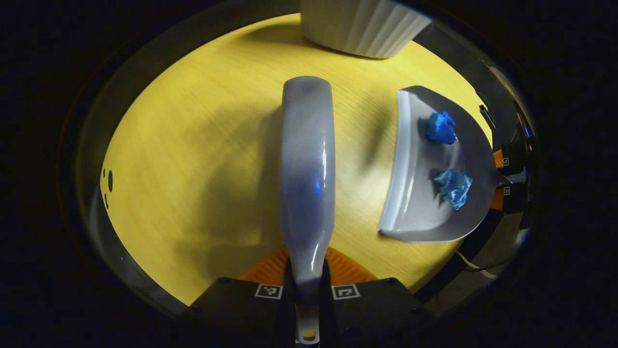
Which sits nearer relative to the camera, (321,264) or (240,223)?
(321,264)

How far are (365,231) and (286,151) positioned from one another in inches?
5.10

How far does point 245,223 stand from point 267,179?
0.06 metres

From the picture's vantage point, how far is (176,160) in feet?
0.42

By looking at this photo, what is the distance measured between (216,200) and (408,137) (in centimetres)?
23.1

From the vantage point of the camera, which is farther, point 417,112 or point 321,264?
point 417,112

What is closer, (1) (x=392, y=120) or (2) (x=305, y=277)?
(2) (x=305, y=277)

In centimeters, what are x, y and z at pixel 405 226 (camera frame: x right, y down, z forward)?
(12.2, 7.0, 15.6)

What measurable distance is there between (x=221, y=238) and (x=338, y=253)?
4.81 inches

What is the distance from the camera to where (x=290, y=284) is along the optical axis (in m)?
0.08

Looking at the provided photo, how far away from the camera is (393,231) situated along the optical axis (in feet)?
0.51

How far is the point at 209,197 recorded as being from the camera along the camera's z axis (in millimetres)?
134

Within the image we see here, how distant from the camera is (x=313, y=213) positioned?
0.10 meters

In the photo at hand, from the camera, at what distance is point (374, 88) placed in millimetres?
152

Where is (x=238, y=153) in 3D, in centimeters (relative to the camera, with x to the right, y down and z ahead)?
(-6.7, -2.5, 13.6)

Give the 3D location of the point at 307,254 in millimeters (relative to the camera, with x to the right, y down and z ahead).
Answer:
(0, 61, 95)

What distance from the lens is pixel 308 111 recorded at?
0.317 ft

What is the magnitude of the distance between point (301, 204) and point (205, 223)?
0.391 feet

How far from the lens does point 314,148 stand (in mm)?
97

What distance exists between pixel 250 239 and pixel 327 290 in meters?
0.10

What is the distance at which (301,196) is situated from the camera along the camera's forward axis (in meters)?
0.10
